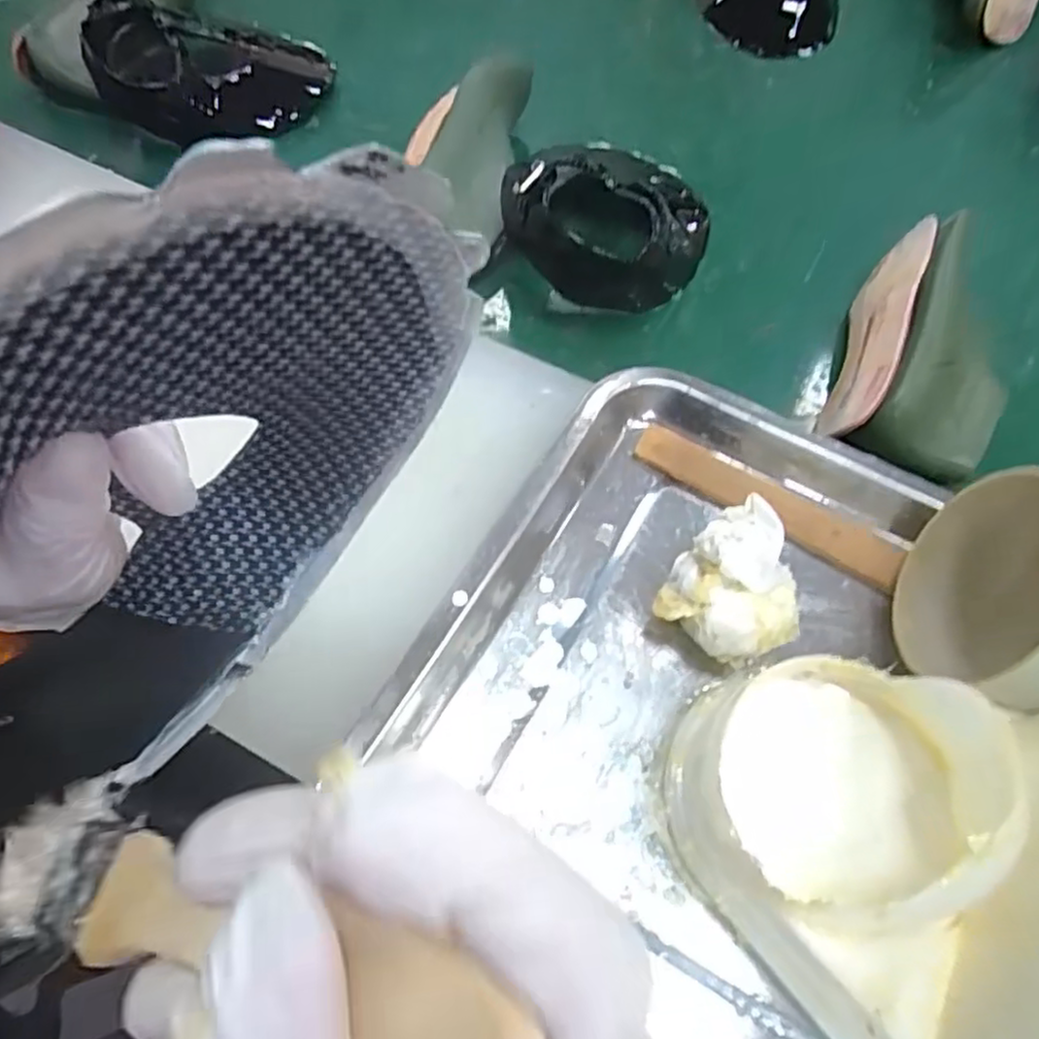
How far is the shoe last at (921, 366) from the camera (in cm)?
42.4
